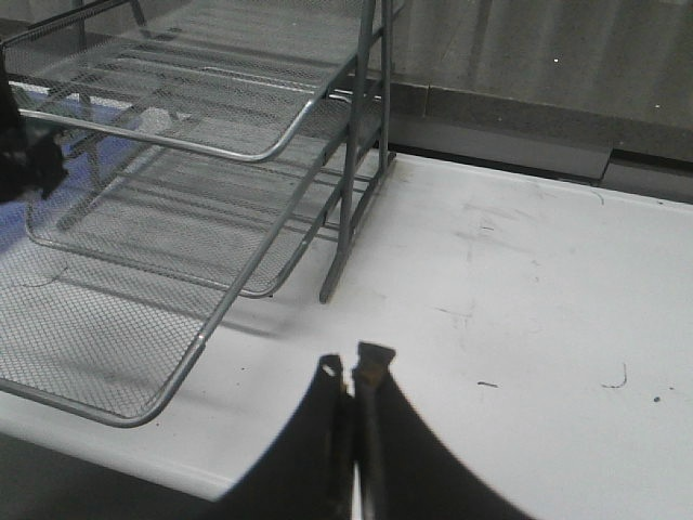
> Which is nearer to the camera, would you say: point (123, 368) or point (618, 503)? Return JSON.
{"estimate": "point (618, 503)"}
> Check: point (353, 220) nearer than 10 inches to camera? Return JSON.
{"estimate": false}
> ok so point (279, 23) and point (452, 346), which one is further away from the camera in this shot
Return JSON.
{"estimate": "point (279, 23)"}
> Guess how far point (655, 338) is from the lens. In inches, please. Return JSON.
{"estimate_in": 18.4}
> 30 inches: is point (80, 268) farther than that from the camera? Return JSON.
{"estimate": false}
